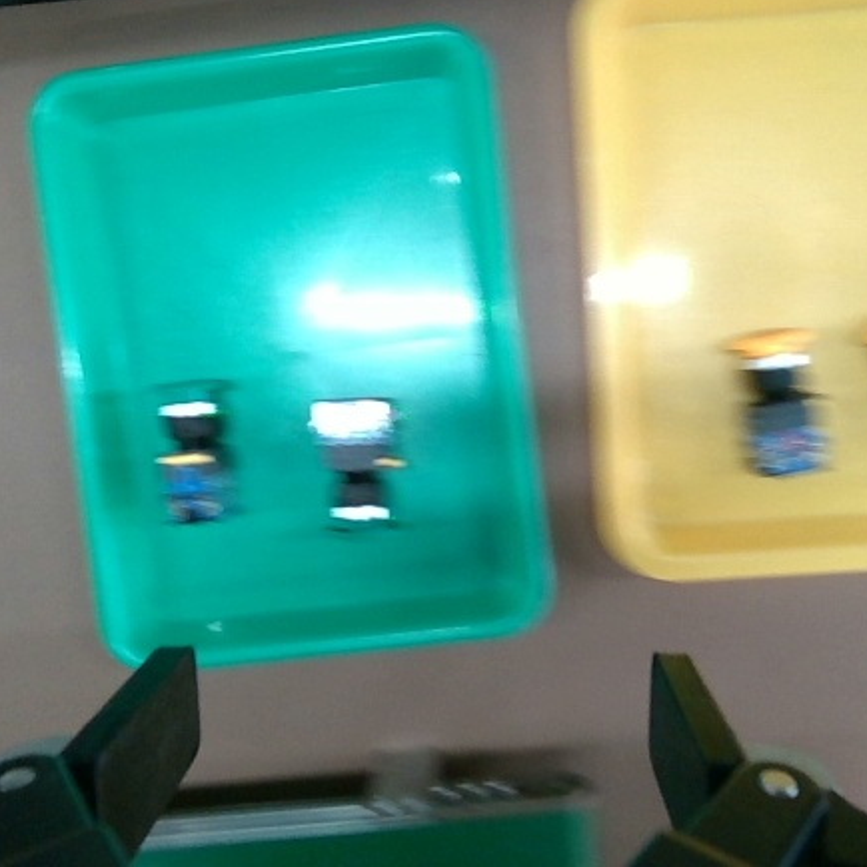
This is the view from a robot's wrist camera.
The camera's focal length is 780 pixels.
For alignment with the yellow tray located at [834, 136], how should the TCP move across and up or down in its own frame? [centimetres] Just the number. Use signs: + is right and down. (21.1, -17.0)
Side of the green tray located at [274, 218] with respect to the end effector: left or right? left
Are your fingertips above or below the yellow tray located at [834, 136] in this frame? below
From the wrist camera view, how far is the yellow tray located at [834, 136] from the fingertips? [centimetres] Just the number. 39.6
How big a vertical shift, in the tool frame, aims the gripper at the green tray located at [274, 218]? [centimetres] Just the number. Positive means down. -12.5
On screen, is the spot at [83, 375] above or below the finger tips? above
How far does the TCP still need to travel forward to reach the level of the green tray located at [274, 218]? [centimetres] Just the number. 29.7
